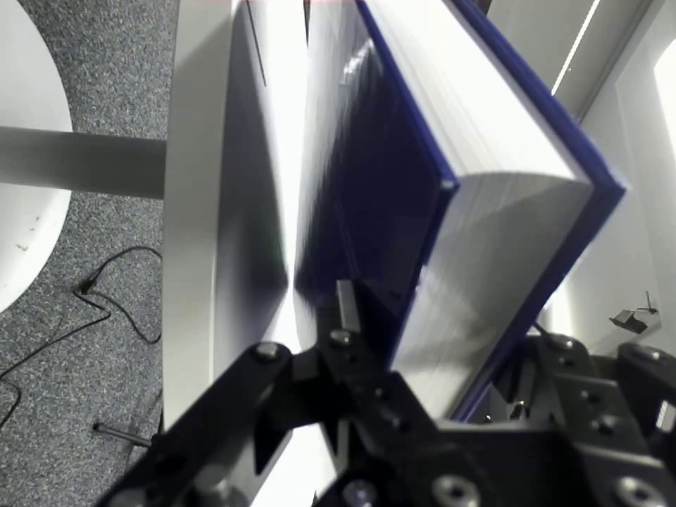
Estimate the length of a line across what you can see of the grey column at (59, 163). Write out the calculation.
Real size ≈ 8.4 cm
Edge pixels: (57, 188), (62, 132)
Size in the image = √((62 - 57)² + (188 - 132)²) = 56 px
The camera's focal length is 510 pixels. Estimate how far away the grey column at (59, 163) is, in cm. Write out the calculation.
Distance from the camera = focal length × real size / size in the image = 510 × 8.4 / 56 = 76.5 cm
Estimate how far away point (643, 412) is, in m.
0.118
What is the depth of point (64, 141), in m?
0.758
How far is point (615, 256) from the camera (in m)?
3.584
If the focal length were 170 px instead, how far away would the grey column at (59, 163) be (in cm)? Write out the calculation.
Distance from the camera = focal length × real size / size in the image = 170 × 8.4 / 56 = 25.5 cm
